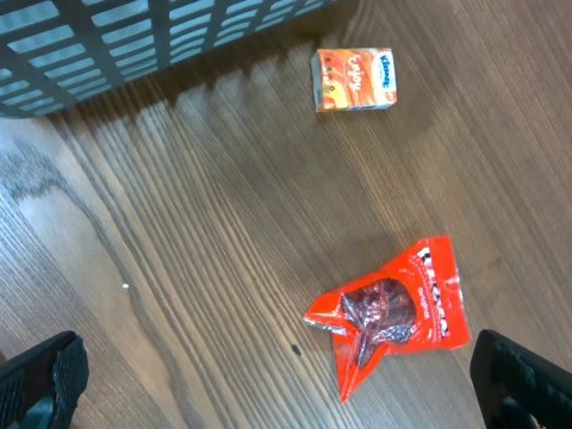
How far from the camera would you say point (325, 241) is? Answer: Point (325, 241) sits about 37.3 cm away.
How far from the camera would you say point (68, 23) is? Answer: Point (68, 23) sits about 16.1 cm away.
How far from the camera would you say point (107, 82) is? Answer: Point (107, 82) sits about 27.4 cm away.
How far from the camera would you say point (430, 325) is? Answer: Point (430, 325) sits about 35.9 cm away.
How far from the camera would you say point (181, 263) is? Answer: Point (181, 263) sits about 34.1 cm away.
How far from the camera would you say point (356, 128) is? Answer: Point (356, 128) sits about 37.9 cm away.
